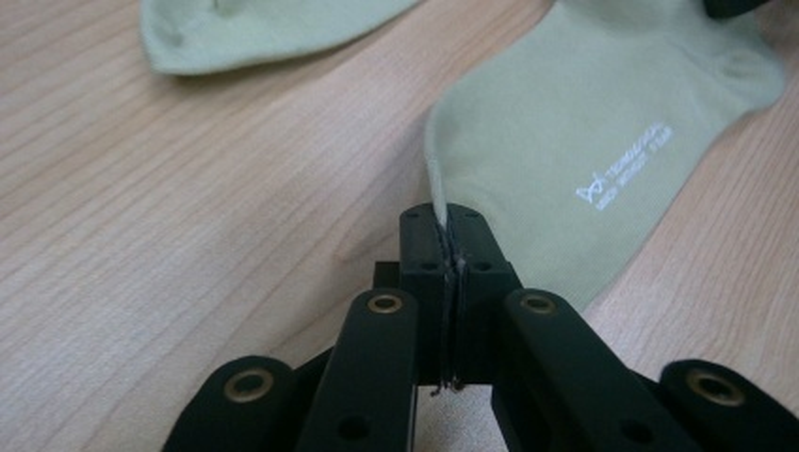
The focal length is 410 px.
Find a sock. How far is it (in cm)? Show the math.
Pixel: (573, 130)
Opposite edges: (515, 46), (676, 191)
Apparent size = sqrt((676 - 515)^2 + (191 - 46)^2) = 217 px
Actual size ≈ 7.4 cm
Distance = focal length * actual size / apparent size = 410 * 7.4 / 217 = 14.0 cm
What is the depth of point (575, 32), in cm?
15.4
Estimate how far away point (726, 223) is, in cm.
13.4
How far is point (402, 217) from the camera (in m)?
0.105
